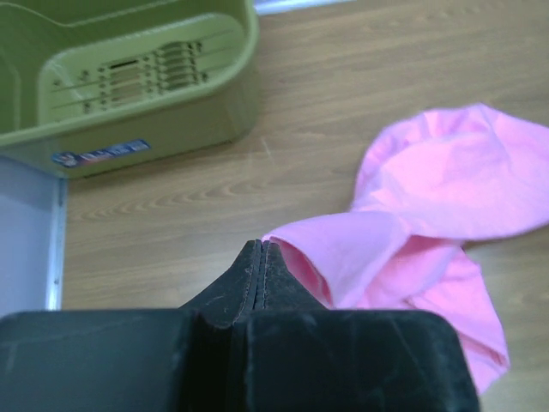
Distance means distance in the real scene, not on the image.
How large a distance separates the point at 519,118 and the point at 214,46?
0.476m

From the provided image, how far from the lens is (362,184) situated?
0.446m

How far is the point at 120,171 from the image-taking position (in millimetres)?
515

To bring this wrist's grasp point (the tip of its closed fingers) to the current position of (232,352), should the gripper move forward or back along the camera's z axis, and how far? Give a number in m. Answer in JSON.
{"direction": "back", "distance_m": 0.099}

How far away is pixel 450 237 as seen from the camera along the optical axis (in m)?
0.384

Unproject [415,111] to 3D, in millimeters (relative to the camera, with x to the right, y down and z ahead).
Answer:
(207, -149, 499)

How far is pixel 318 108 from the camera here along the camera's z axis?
1.689 feet

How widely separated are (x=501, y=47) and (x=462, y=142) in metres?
0.235

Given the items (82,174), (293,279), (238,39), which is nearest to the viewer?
(293,279)

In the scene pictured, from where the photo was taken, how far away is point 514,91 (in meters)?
0.493

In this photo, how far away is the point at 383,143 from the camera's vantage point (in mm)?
457

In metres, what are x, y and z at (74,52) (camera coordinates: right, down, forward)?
(-0.343, -0.267, 0.561)

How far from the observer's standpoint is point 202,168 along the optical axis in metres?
0.505

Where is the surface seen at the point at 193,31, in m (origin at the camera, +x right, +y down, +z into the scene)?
(-0.139, -0.298, 0.553)

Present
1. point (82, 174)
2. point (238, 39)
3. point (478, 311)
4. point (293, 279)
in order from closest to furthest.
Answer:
1. point (293, 279)
2. point (478, 311)
3. point (82, 174)
4. point (238, 39)

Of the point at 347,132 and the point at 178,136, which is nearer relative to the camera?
the point at 178,136

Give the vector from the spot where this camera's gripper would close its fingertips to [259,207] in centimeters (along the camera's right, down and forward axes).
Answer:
(-1.9, -2.1, 33.1)

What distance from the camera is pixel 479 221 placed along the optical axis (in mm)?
405

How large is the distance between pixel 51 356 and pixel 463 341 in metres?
0.471

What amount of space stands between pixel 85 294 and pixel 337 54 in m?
0.526

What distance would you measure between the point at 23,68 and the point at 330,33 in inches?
19.16

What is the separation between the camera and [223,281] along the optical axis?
0.096m

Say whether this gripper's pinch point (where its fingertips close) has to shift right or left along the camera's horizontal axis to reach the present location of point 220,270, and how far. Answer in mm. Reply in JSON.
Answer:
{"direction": "left", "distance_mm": 71}

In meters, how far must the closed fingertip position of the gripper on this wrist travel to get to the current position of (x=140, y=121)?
0.294

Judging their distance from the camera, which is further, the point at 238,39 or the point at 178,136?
the point at 238,39

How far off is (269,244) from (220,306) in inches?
2.40
